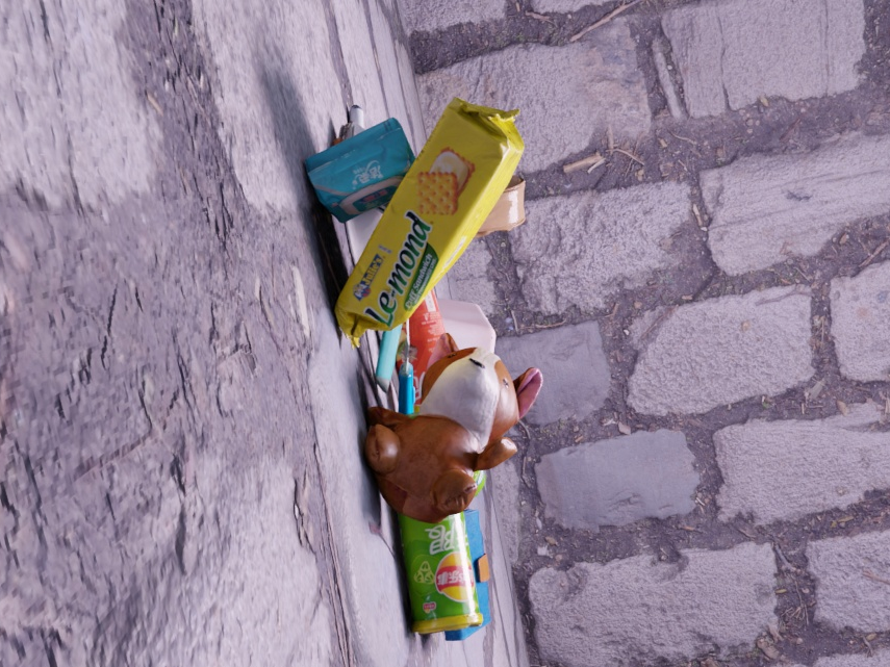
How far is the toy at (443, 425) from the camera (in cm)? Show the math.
Endpoints: (378, 488), (539, 370)
True span: about 19.0 cm
Span in pixels = sqrt((539 - 378)^2 + (488 - 370)^2) = 200 px
Focal length: about 960 px
Depth = focal length * true span / span in pixels = 960 * 19.0 / 200 = 91.2 cm
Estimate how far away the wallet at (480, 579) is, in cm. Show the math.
Endpoints: (478, 510), (456, 640)
True span: about 14.6 cm
Span in pixels = sqrt((478 - 456)^2 + (640 - 510)^2) = 132 px
Depth = focal length * true span / span in pixels = 960 * 14.6 / 132 = 106.2 cm
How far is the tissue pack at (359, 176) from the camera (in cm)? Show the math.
Endpoints: (317, 196), (412, 150)
True span: about 9.7 cm
Span in pixels = sqrt((412 - 317)^2 + (196 - 150)^2) = 106 px
Depth = focal length * true span / span in pixels = 960 * 9.7 / 106 = 87.8 cm
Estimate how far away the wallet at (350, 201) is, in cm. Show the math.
Endpoints: (352, 119), (357, 214)
True span: about 10.2 cm
Span in pixels = sqrt((357 - 352)^2 + (214 - 119)^2) = 95 px
Depth = focal length * true span / span in pixels = 960 * 10.2 / 95 = 103.1 cm
